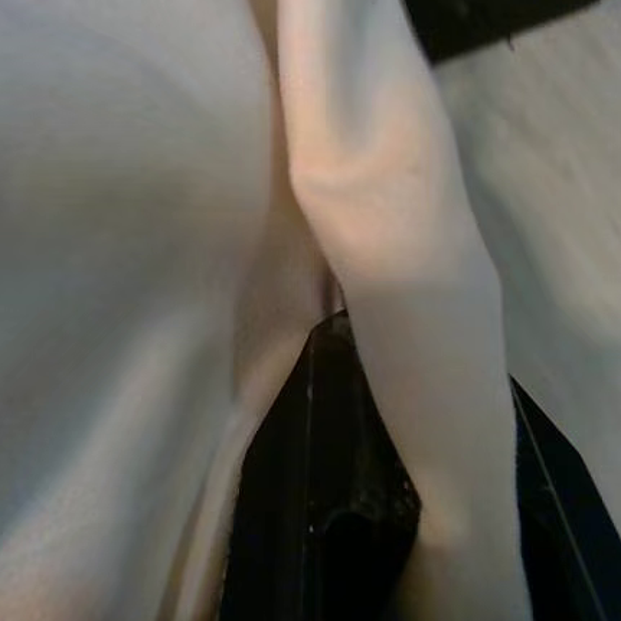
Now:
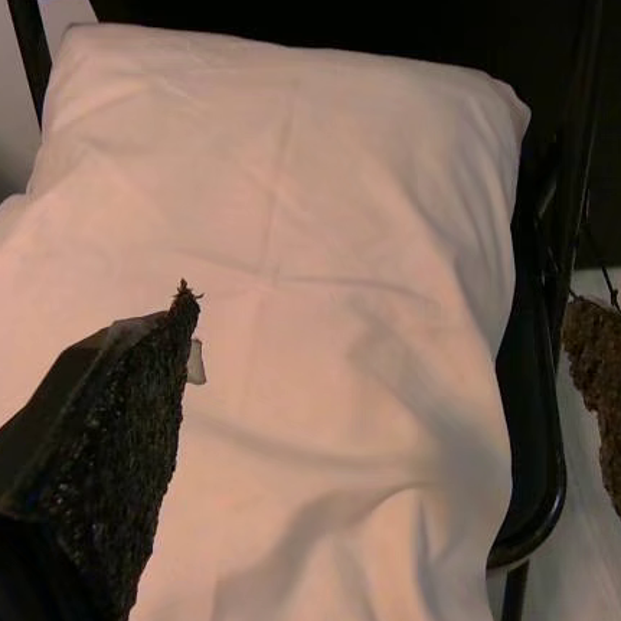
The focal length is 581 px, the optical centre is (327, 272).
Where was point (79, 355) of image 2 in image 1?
on the gripper
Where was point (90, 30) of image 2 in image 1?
out of view
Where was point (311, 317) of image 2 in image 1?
out of view
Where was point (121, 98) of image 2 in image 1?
out of view
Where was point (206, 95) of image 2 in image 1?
out of view
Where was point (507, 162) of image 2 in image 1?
out of view
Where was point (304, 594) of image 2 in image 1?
out of view
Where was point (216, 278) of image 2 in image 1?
out of view
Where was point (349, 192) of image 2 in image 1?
out of view
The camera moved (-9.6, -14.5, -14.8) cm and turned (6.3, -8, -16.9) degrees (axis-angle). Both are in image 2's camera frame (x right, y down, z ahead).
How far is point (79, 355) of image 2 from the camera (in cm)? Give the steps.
Same point in image 1: it moves with the camera, so can't triangulate
Depth ~ 7.6 cm
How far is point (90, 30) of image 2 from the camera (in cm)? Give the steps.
Same point in image 1: out of view, so can't triangulate
Depth ~ 44.1 cm
